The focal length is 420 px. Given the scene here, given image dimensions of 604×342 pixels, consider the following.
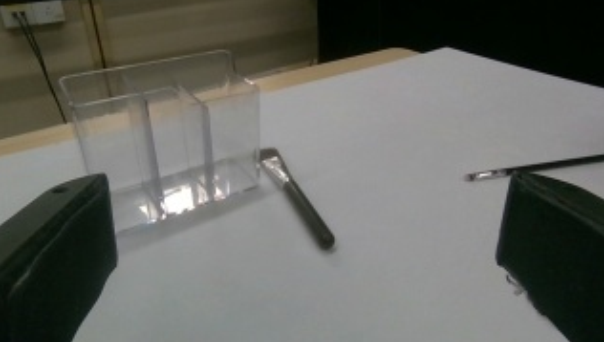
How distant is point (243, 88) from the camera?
0.318 meters

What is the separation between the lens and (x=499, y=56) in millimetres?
1168

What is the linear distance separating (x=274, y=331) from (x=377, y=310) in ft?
0.199

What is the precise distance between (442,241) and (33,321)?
0.896 feet

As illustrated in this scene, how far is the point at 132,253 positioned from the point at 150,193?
0.042 m

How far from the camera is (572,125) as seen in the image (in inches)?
18.03

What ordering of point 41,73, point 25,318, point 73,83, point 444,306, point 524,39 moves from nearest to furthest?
point 25,318 < point 444,306 < point 73,83 < point 524,39 < point 41,73

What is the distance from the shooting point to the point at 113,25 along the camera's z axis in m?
1.373

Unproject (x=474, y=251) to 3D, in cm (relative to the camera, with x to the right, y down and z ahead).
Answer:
(11.4, 5.3, 28.7)

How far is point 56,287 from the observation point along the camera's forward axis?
0.215 feet

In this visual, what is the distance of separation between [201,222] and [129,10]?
4.413 ft

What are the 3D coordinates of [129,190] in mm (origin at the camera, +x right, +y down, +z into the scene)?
(-118, 13, 274)

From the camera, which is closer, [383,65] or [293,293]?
[293,293]

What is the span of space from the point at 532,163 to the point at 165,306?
0.334m

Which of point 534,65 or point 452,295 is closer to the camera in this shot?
point 452,295

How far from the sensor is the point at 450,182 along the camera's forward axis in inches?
14.13

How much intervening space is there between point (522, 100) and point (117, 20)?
132.1 cm

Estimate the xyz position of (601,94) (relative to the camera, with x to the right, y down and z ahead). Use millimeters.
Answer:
(358, -92, 528)

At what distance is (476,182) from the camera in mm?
360

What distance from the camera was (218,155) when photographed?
304 millimetres

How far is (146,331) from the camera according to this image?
0.725 ft

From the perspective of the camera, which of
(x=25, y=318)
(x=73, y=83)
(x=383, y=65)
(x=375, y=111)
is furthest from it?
(x=383, y=65)

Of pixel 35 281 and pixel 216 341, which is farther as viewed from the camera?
pixel 216 341
